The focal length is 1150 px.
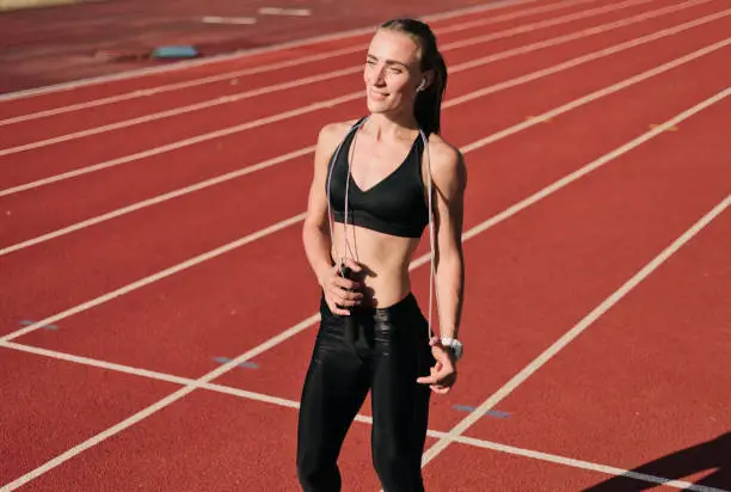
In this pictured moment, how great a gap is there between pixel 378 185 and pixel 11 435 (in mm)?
2955

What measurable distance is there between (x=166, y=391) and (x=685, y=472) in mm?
2697

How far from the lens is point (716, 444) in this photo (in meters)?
5.50

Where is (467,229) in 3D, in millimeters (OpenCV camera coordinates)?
(804, -127, 9039)

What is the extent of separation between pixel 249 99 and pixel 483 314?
793cm

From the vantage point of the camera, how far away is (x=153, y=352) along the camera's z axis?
668 centimetres

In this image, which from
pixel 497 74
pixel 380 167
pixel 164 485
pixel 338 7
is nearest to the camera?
pixel 380 167

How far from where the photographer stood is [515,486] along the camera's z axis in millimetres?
5090

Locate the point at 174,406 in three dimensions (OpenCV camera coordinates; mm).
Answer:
(-989, 834, 5957)

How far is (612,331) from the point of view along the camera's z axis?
273 inches

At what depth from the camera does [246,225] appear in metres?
9.18

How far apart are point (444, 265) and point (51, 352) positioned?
371 centimetres

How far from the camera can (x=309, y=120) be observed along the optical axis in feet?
43.7

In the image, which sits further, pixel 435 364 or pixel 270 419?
pixel 270 419

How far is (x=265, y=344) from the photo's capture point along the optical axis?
680 cm

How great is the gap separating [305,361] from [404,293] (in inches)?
114

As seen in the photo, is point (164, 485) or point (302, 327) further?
point (302, 327)

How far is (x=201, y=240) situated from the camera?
346 inches

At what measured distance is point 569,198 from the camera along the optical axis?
9.86 meters

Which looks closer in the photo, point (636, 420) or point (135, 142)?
point (636, 420)

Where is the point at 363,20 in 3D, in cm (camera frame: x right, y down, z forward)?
(-4, -445, 2267)

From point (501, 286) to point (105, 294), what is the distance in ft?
8.72

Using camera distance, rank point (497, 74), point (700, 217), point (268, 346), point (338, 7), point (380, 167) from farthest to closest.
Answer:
point (338, 7) → point (497, 74) → point (700, 217) → point (268, 346) → point (380, 167)
